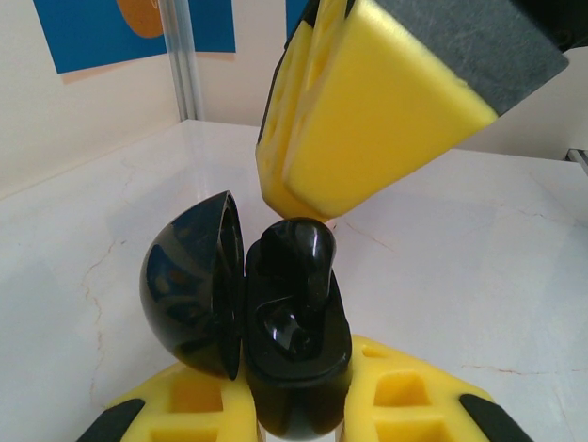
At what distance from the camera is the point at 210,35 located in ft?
2.453

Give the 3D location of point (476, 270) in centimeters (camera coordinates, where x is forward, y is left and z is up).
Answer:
(33.4, -16.6, -4.4)

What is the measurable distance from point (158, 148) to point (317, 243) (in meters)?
0.620

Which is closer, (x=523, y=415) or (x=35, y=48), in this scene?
(x=523, y=415)

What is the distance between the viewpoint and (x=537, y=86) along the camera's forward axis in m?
0.075

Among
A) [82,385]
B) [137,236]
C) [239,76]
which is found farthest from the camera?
[239,76]

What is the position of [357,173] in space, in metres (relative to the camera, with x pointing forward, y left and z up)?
(0.075, -0.013, 0.010)

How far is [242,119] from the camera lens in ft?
2.646

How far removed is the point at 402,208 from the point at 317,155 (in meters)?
0.380

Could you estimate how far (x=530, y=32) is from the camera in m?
0.076

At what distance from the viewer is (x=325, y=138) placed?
74mm

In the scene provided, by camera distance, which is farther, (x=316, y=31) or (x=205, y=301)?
(x=316, y=31)

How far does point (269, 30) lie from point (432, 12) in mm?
710

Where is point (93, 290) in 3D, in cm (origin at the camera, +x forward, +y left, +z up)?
(32.1, 17.5, -6.1)

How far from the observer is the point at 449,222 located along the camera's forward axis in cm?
40.5

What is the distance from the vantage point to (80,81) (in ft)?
1.949

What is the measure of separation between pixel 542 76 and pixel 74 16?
0.690 meters

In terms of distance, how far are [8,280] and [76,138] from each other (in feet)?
1.132

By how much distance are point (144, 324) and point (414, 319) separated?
20.9 centimetres

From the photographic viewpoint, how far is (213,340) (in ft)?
0.224

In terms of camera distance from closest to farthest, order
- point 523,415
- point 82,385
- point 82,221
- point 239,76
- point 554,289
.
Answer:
1. point 523,415
2. point 82,385
3. point 554,289
4. point 82,221
5. point 239,76

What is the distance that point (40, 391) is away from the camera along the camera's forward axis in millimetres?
237

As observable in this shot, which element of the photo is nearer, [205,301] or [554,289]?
[205,301]
